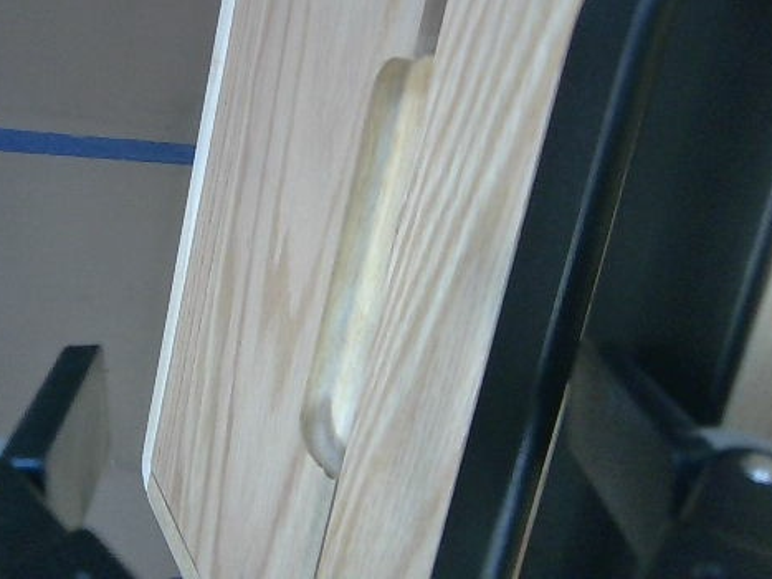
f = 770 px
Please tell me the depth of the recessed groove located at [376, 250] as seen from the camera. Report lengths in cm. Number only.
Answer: 22.4
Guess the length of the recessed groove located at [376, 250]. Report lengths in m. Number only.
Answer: 0.123
